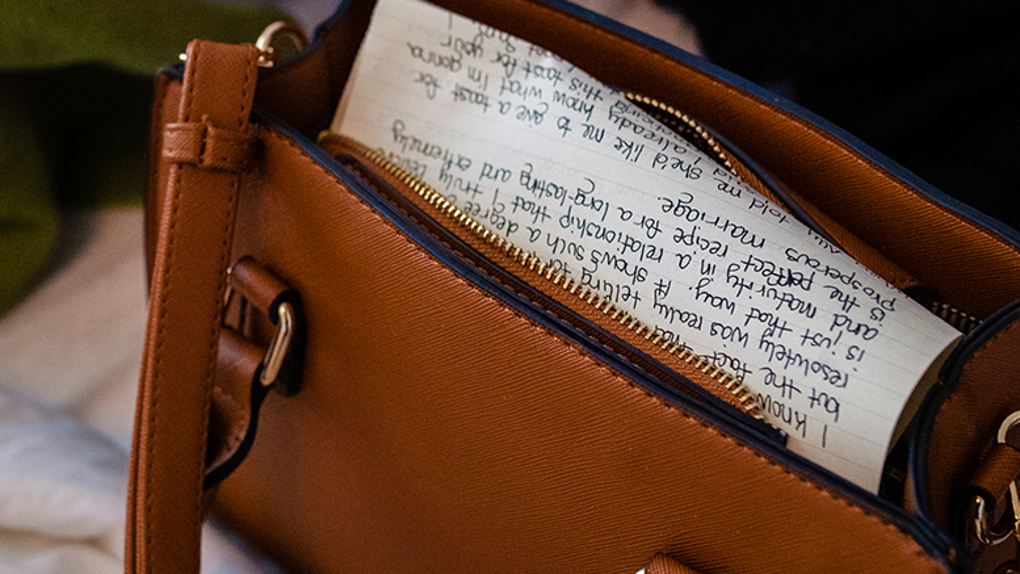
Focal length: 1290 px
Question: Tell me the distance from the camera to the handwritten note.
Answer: Approximately 13.9 inches.

